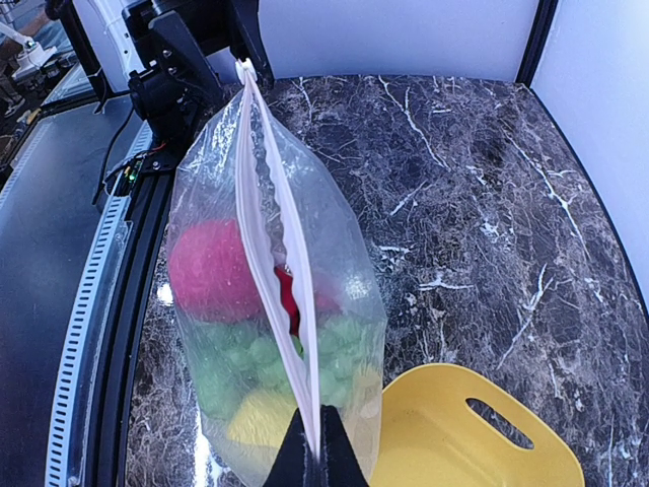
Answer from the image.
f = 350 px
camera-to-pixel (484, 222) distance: 0.445 m
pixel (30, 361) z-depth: 0.364 m
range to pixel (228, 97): 0.646 m
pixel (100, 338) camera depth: 0.384 m
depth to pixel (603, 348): 0.331 m
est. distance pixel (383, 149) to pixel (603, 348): 0.439 m
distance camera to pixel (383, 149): 0.530 m
